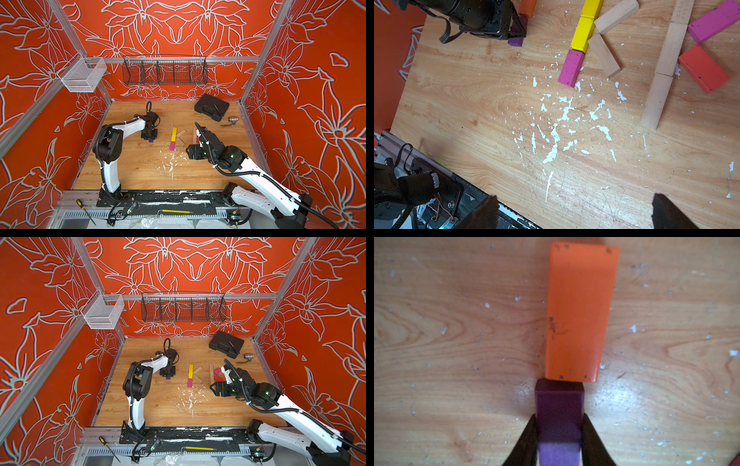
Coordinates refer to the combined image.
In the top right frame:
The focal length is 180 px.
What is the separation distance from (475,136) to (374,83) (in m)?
0.402

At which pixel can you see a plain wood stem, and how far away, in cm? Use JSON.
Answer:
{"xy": [671, 49], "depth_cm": 24.7}

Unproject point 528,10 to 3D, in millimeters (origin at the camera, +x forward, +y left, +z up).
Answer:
(393, 61, 212)

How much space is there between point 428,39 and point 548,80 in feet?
1.532

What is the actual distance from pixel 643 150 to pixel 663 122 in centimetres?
4.8

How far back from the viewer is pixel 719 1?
0.765 feet

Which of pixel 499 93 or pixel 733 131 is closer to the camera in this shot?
pixel 733 131

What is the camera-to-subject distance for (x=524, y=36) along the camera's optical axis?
402 millimetres

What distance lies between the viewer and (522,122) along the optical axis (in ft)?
1.248

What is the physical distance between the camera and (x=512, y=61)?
415 mm

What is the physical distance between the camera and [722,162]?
217 mm

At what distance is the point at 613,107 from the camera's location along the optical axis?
0.294 m

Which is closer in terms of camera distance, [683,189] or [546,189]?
[683,189]

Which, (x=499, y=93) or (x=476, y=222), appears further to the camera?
(x=499, y=93)

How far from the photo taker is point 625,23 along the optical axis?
29.9cm

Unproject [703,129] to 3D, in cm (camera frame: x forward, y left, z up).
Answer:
(23.0, -20.1, -1.9)

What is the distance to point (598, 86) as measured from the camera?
310 millimetres

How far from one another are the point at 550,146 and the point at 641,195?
16.6 centimetres
